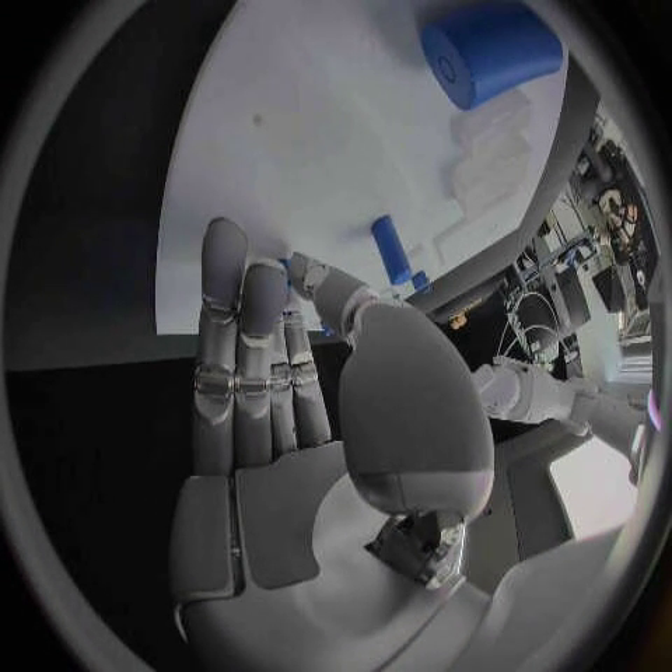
Query: Find the distance between the spot at pixel (x=329, y=249) and the camera. Roughly is fine. Don't use digits.
Result: fifteen centimetres
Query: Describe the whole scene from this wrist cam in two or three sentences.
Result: A grey robotic hand with jointed fingers and a thumb is seen through a fisheye lens, reaching over a white tabletop. Blue objects sit on the table, including a big rounded one and a thinner cylinder. Part of another robot arm and a cluttered area with cables are visible off to the right.
Query: What's the depth of the spot at pixel (x=270, y=223) in this frame? Roughly is fine. Don't use digits.
Result: ten centimetres
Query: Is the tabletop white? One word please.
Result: Yes
Query: Please tell me the depth of the blue peg at (x=392, y=251) as seen from the camera. Roughly is fine. Don't use digits.
Result: eleven centimetres
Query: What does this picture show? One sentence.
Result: A fisheye view of a grey robot hand over a white table with some blue objects on it, and a cluttered workspace in the background.
